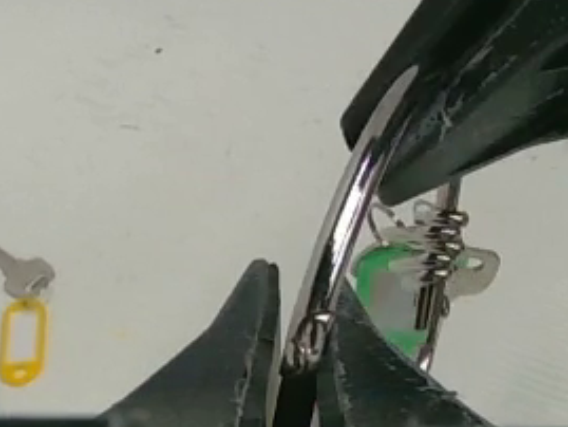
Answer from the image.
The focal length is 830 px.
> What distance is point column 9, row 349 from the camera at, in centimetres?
41.4
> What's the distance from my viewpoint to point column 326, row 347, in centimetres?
10.2
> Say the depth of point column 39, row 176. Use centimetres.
49.2
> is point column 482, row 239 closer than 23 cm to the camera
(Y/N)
N
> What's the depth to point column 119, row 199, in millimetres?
472
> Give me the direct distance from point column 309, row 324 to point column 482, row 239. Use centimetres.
33.2
